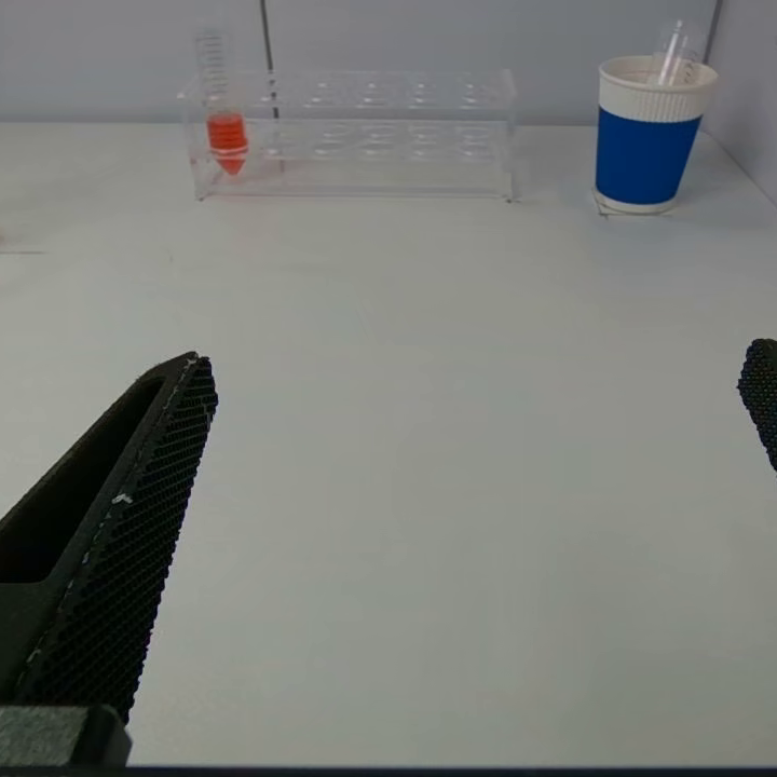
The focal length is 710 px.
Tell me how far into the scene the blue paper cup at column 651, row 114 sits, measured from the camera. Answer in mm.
approximately 452 millimeters
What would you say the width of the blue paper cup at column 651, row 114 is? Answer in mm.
approximately 63 millimeters
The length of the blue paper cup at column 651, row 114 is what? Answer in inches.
approximately 4.4 inches
